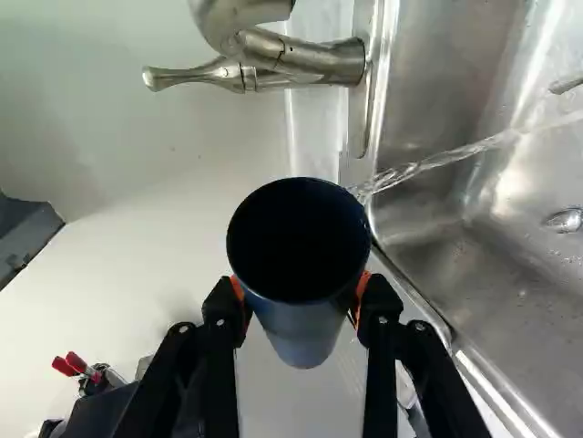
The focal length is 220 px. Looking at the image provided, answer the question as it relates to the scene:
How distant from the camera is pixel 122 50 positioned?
0.29m

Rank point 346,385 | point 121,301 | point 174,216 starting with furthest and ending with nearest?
point 121,301, point 174,216, point 346,385

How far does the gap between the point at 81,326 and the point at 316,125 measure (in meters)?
0.71

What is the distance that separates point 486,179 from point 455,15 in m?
0.24

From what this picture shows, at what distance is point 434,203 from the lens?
39.3 cm

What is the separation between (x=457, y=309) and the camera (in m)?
0.27

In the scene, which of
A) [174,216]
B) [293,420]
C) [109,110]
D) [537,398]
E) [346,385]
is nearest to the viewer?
[537,398]

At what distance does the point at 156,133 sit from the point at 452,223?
1.722 feet

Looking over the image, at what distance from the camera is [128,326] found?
0.56 meters

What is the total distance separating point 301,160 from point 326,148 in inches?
2.18

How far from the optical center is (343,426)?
349 millimetres

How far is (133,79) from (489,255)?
0.58 metres

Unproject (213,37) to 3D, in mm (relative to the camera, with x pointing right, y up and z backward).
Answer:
(-53, 117, -131)

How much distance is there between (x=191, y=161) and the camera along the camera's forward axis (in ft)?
1.30

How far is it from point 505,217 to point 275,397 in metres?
0.50

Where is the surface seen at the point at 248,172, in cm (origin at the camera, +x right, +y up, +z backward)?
(-10.3, 11.2, -44.1)

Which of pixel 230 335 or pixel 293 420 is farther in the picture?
pixel 293 420

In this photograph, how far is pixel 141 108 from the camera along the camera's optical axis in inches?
13.14

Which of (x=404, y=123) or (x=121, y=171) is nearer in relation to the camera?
(x=404, y=123)

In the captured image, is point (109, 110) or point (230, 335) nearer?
point (230, 335)

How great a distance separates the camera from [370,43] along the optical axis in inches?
10.32

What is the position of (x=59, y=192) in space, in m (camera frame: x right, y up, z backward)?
(-0.403, 0.061, -0.356)

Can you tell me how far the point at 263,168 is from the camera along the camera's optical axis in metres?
0.45
